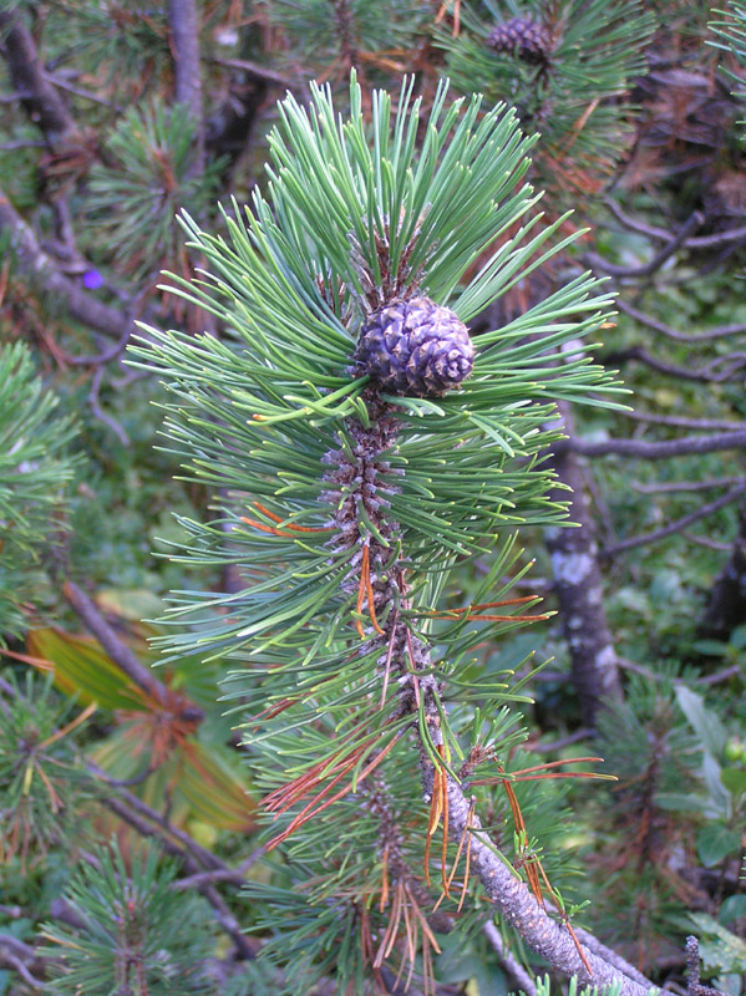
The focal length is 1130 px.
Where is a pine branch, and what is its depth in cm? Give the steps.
Position in the image: (373, 498)
Opposite edges: (360, 990), (385, 93)
Size in pixels = sqrt((385 - 360)^2 + (990 - 93)^2) = 897 px
Actual size: about 26.4 cm
Distance from the camera = focal length * actual size / size in pixels = 1130 * 26.4 / 897 = 33.3 cm
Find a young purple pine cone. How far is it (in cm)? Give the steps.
Position in the image: (415, 347)
Opposite edges: (360, 338), (473, 359)
Size in pixels = sqrt((473 - 360)^2 + (359 - 338)^2) = 115 px
Actual size: about 3.1 cm
Distance from the camera = focal length * actual size / size in pixels = 1130 * 3.1 / 115 = 30.5 cm
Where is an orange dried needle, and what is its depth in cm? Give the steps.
Position in the image: (445, 819)
Opposite edges: (441, 743), (448, 898)
Size in pixels = sqrt((448 - 441)^2 + (898 - 743)^2) = 155 px
Actual size: about 4.4 cm
Distance from the camera = focal length * actual size / size in pixels = 1130 * 4.4 / 155 = 32.1 cm
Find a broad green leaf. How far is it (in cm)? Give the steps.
Position in the image: (84, 669)
Opposite edges: (30, 631), (142, 707)
Size in pixels = sqrt((142 - 30)^2 + (707 - 631)^2) = 135 px
Actual size: about 8.6 cm
Distance from the camera = focal length * actual size / size in pixels = 1130 * 8.6 / 135 = 72.0 cm
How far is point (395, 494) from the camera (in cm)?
32.8
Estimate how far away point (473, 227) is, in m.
0.33
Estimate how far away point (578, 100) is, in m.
0.47
